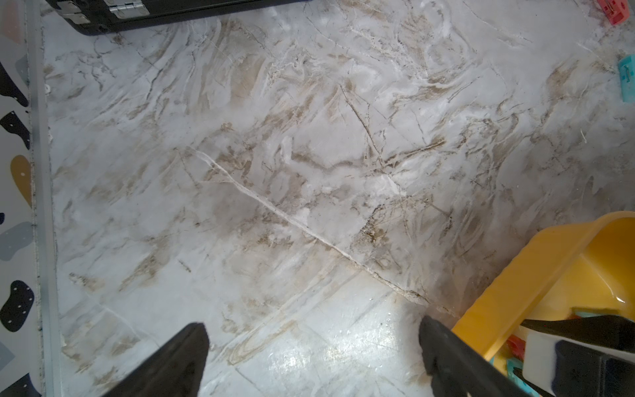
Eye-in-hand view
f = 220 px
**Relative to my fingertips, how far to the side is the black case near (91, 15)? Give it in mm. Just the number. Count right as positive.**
-221

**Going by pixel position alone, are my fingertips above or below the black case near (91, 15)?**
below

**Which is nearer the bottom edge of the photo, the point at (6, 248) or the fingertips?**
the fingertips

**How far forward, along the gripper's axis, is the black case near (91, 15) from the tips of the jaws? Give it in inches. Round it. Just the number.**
8

